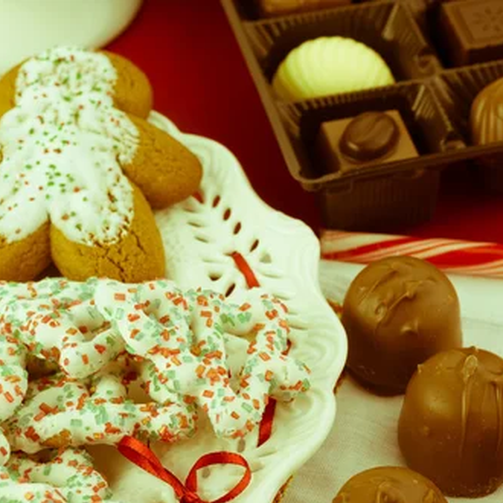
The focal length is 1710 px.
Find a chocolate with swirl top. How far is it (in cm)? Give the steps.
Pixel: (465, 421)
Edge pixels: (464, 496), (467, 348)
Size in the image = sqrt((467 - 464)^2 + (496 - 348)^2) = 148 px
Real size: about 3.5 cm
Depth = focal length * real size / size in the image = 1710 * 3.5 / 148 = 40.4 cm
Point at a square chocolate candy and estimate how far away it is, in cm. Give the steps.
Pixel: (363, 140)
Edge pixels: (316, 148), (409, 134)
Size in the image = sqrt((409 - 316)^2 + (148 - 134)^2) = 94 px
Real size: about 2.6 cm
Depth = focal length * real size / size in the image = 1710 * 2.6 / 94 = 47.3 cm
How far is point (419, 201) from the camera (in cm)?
48.4
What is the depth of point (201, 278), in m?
0.440
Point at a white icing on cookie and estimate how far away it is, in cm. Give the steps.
Pixel: (64, 151)
Edge pixels: (64, 235), (69, 49)
Size in the image = sqrt((69 - 64)^2 + (235 - 49)^2) = 186 px
Real size: about 4.8 cm
Depth = focal length * real size / size in the image = 1710 * 4.8 / 186 = 44.1 cm
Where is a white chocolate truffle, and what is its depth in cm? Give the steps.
Pixel: (329, 69)
Edge pixels: (275, 76), (386, 64)
Size in the image = sqrt((386 - 275)^2 + (76 - 64)^2) = 112 px
Real size: about 3.3 cm
Depth = focal length * real size / size in the image = 1710 * 3.3 / 112 = 50.4 cm
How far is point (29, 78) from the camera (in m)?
0.465
